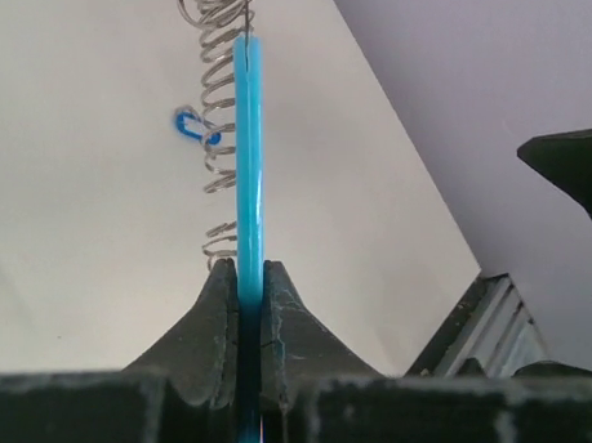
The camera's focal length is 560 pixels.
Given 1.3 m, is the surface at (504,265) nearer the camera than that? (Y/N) Y
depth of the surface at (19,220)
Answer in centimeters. around 33.9 cm
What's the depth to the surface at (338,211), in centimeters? around 59.6 cm
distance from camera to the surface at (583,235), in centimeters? around 76.4 cm
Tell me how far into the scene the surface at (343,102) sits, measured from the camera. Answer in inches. around 27.2 in
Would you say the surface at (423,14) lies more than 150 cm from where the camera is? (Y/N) N
